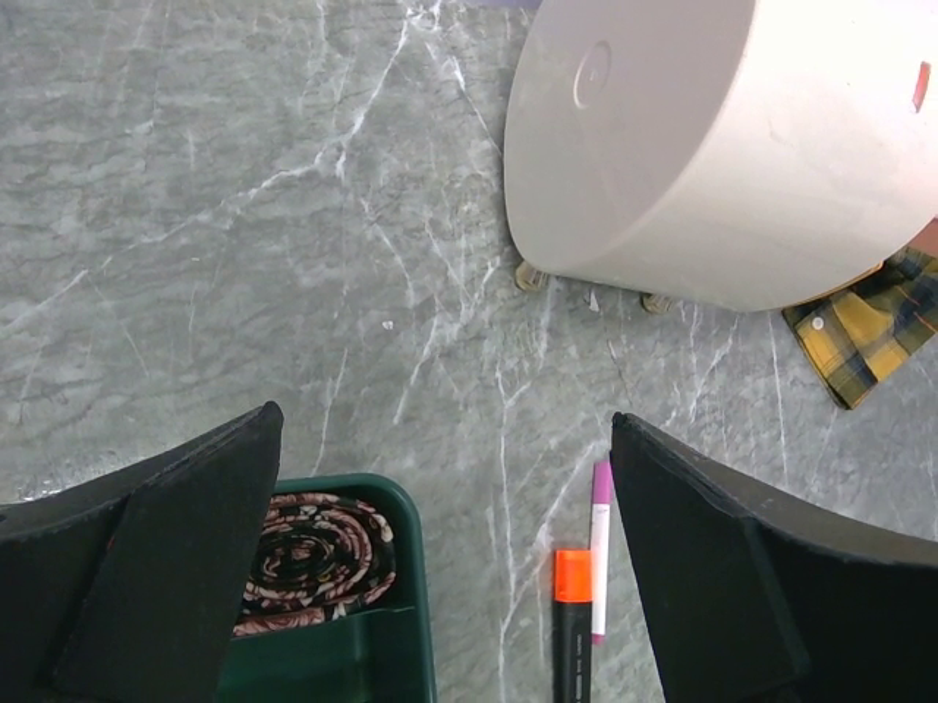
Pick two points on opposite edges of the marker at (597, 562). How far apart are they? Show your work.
Physical span ≈ 12.3 cm
Opposite edges: (594, 643), (603, 462)
Span in the image = √((603 - 594)² + (643 - 462)²) = 181 px
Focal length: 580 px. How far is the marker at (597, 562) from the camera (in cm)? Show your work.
Depth = focal length · physical span / span in the image = 580 · 12.3 / 181 = 39.4 cm
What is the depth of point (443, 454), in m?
0.380
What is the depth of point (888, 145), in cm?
27.5
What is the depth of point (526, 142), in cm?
41.2
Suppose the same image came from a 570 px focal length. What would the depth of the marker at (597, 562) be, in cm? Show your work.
Depth = focal length · physical span / span in the image = 570 · 12.3 / 181 = 38.7 cm
